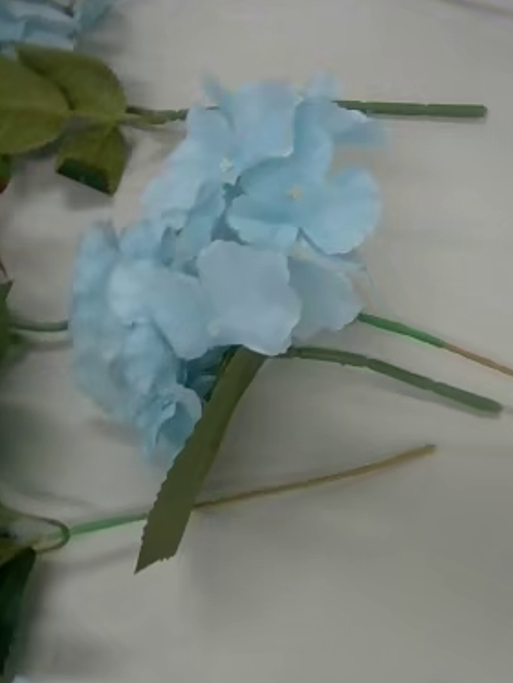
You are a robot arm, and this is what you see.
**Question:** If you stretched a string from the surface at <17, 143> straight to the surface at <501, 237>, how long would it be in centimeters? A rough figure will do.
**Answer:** 24 centimetres

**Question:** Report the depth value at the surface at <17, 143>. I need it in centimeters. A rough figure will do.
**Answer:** 35 centimetres

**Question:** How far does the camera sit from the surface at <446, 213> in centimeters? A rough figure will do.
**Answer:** 36 centimetres

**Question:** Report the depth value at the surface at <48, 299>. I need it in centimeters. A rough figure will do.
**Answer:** 36 centimetres

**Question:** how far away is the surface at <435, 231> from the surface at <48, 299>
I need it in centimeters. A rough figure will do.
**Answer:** 19 centimetres

